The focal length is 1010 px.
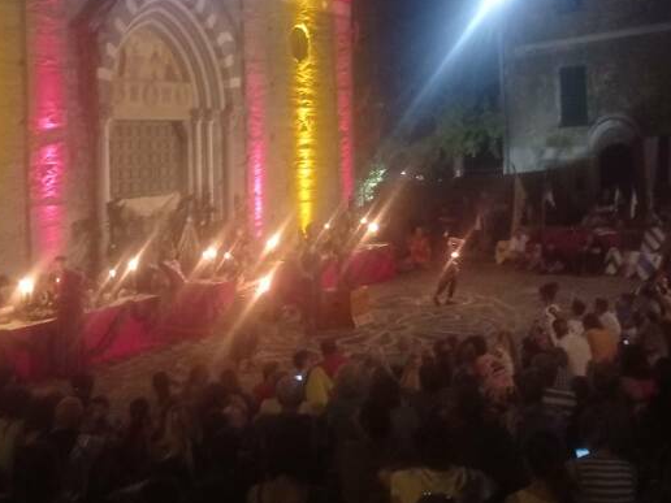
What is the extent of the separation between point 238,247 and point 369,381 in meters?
12.8

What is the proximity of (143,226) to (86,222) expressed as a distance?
1.40 meters

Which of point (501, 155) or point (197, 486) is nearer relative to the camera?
point (197, 486)

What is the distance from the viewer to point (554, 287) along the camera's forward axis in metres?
11.0

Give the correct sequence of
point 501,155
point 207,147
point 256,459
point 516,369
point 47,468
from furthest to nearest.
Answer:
point 501,155
point 207,147
point 516,369
point 256,459
point 47,468

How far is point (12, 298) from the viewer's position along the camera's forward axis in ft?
48.7

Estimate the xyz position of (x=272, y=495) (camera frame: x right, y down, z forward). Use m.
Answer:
(-0.30, 1.14, 4.90)

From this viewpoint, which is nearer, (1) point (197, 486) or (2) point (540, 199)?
(1) point (197, 486)

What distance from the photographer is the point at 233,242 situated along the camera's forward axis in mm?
20633

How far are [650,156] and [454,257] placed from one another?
1436 cm

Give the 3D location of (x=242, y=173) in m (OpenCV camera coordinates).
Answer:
(-1.99, -1.67, 21.56)

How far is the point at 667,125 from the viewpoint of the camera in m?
30.3

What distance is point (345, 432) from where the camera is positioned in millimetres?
6576

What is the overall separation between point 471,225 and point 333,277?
30.9 ft

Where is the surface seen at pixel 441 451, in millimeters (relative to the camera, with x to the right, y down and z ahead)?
(521, 980, 5133)

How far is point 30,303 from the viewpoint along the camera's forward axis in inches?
581

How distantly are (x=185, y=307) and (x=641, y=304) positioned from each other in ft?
26.7

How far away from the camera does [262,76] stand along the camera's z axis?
2222 centimetres

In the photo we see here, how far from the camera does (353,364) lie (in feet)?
27.8

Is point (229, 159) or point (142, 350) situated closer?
point (142, 350)

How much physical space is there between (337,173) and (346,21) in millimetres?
3857

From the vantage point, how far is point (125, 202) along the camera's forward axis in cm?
1879

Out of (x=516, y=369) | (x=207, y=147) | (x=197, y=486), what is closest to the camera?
(x=197, y=486)
